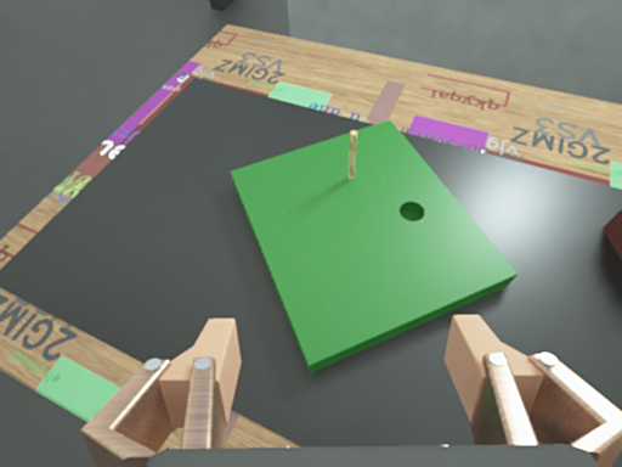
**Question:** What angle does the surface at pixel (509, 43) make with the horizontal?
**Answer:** ~90°

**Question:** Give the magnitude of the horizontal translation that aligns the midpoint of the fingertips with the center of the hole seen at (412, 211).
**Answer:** ~7 inches

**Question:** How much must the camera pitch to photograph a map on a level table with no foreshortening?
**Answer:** ~34°

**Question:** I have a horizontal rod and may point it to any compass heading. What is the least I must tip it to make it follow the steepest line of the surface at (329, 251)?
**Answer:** ~0°

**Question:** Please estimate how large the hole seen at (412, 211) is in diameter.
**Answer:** ~1 inch

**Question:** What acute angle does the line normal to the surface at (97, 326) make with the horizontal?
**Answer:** ~90°

